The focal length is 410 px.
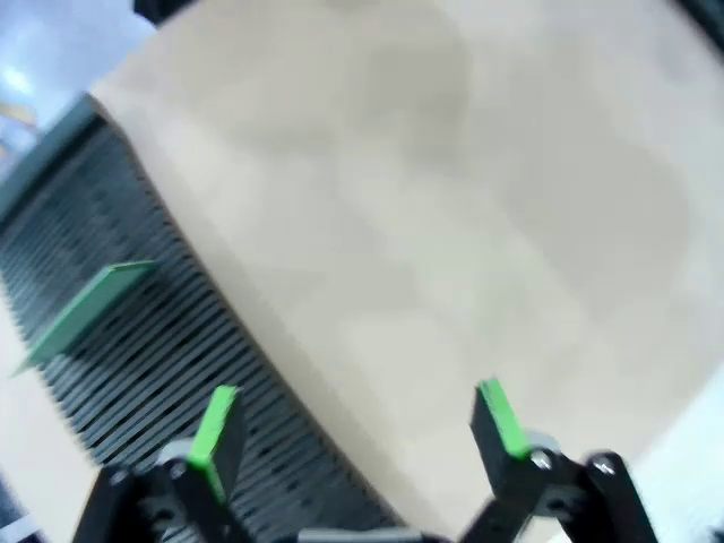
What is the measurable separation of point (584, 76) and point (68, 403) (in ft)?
1.746

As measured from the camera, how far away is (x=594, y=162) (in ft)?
0.990

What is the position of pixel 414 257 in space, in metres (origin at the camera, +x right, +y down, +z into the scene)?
(0.039, -0.015, 0.296)

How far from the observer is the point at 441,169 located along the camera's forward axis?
302 millimetres

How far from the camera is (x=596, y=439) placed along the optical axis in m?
0.283

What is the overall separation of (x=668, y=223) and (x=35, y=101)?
7.183ft

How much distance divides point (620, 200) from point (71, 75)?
2.004m

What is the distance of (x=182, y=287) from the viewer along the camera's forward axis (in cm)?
27.3

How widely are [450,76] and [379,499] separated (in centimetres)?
34.2

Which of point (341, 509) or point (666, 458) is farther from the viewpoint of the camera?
point (666, 458)

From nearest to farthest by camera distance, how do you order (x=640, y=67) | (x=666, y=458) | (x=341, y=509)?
(x=341, y=509) → (x=666, y=458) → (x=640, y=67)

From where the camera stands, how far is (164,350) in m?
0.267

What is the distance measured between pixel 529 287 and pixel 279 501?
0.242 meters

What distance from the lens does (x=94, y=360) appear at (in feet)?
0.872

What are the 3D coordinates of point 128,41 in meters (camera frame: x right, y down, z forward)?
(-0.989, -1.003, 1.336)

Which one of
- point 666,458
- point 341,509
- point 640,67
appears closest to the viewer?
point 341,509

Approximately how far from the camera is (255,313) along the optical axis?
0.292 m

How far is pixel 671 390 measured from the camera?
28.5 centimetres

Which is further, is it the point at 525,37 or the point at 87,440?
the point at 525,37

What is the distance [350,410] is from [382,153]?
193 mm

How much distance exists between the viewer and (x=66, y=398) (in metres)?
0.263

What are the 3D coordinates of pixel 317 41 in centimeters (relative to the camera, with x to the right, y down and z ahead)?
(-3.8, -20.4, 31.3)
